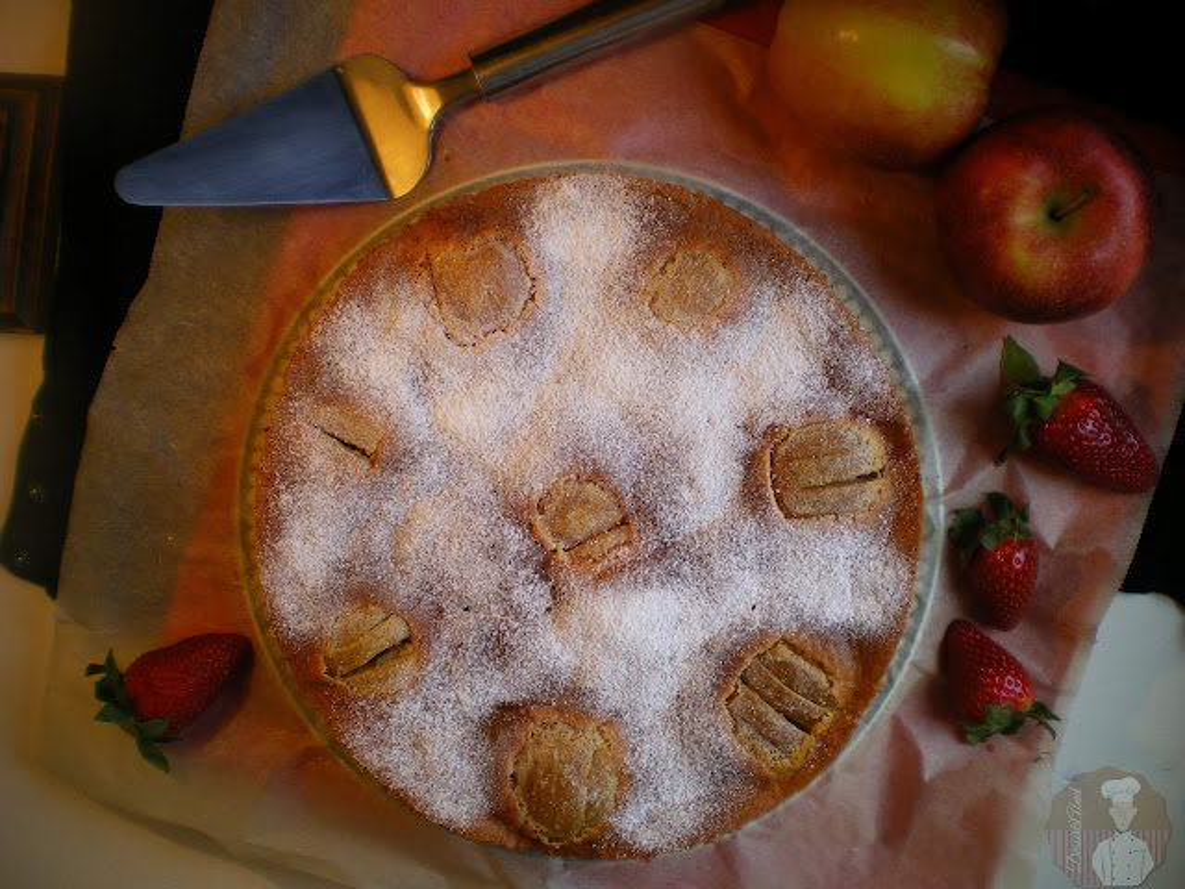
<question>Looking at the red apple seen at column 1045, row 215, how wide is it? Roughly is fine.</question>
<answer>In reality, the red apple seen at column 1045, row 215 is 7 cm wide.</answer>
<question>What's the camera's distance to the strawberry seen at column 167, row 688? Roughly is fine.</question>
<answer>The strawberry seen at column 167, row 688 appears at a camera distance of 46 cm.</answer>
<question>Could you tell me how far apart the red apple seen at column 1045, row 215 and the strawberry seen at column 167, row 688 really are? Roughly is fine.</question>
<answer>Between the red apple seen at column 1045, row 215 and the strawberry seen at column 167, row 688, the distance is 35 cm.</answer>
